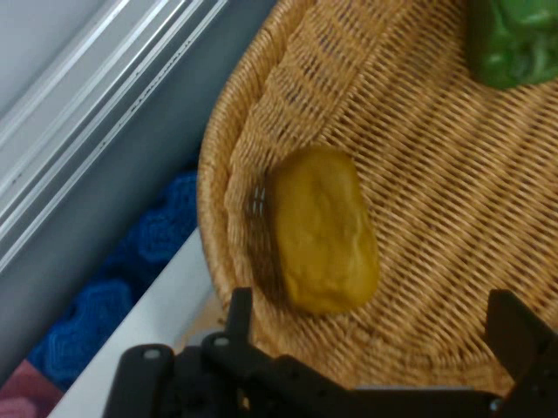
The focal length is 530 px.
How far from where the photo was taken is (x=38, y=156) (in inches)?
16.58

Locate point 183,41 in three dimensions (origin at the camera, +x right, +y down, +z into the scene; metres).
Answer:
(-0.086, -0.151, 0.477)

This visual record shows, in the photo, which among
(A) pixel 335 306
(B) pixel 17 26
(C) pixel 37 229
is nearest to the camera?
(A) pixel 335 306

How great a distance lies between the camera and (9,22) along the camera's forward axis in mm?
369

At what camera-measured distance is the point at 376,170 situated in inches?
13.01

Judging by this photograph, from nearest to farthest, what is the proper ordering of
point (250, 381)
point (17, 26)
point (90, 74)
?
1. point (250, 381)
2. point (17, 26)
3. point (90, 74)

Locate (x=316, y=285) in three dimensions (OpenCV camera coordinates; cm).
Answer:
(2.0, 4.0, 27.6)

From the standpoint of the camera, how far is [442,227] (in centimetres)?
31.8

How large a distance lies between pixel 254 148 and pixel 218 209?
58 mm

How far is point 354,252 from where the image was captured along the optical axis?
0.898 feet

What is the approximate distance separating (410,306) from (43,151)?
0.30 m

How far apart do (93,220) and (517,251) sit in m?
0.43

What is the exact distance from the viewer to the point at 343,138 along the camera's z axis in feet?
1.10

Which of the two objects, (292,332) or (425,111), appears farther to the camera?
(425,111)

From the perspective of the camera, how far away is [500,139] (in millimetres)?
330

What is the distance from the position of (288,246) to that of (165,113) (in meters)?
0.32

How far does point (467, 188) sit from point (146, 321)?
0.22m

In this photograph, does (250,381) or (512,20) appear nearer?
(250,381)

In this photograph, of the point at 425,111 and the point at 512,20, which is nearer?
the point at 512,20

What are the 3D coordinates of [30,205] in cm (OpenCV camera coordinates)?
(-20.8, -0.3, 44.3)

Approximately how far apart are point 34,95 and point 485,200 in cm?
32.9

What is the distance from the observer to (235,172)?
291 millimetres

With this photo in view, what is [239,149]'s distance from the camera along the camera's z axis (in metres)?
0.29
